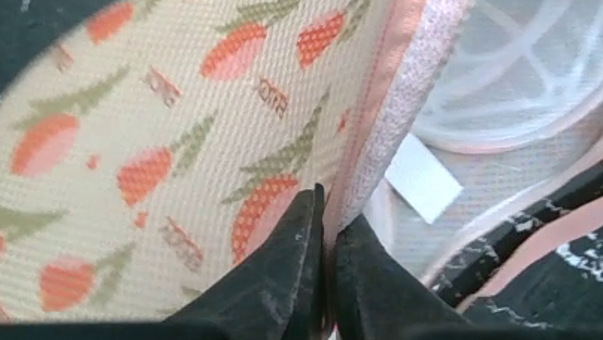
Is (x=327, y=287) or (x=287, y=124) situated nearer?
(x=327, y=287)

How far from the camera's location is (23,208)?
9.36 inches

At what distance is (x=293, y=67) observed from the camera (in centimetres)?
19.2

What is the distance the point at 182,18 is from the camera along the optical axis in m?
0.239

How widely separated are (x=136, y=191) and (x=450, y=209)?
0.141 m

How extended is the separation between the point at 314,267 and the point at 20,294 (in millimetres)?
158

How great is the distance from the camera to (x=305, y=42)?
0.191 metres

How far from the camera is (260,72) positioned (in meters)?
0.202

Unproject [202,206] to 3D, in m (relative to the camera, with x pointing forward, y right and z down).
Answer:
(0.196, -0.029, 0.011)

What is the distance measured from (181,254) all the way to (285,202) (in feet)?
0.132

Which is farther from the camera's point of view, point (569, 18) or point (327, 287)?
point (569, 18)

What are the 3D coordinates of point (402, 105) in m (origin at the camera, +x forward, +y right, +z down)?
(0.106, 0.017, -0.011)

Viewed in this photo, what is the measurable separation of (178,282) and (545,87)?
17.5 centimetres

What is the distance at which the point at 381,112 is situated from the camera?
0.348 ft

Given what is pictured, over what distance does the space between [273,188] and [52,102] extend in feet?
0.393

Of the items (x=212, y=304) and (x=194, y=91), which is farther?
(x=194, y=91)

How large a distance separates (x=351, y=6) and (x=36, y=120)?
0.140m

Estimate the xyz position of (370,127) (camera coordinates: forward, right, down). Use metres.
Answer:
(0.108, 0.012, -0.007)

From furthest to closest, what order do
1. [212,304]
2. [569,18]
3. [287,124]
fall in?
1. [569,18]
2. [287,124]
3. [212,304]

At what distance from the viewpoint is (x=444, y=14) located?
0.099 meters

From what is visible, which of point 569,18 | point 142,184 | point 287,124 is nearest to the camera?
point 287,124

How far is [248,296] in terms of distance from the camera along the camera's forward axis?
0.283ft

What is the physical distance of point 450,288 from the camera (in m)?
0.299
